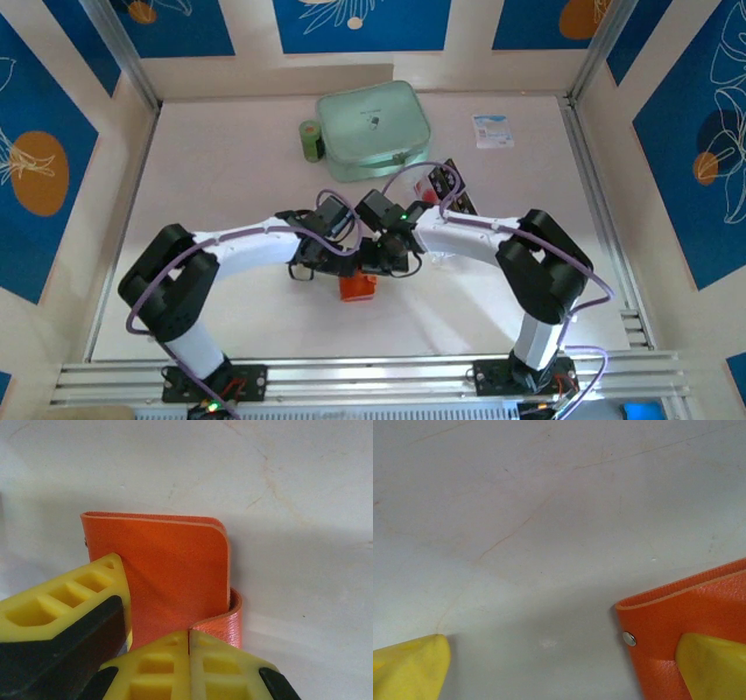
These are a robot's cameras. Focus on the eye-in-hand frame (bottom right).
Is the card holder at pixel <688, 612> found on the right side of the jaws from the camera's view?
yes
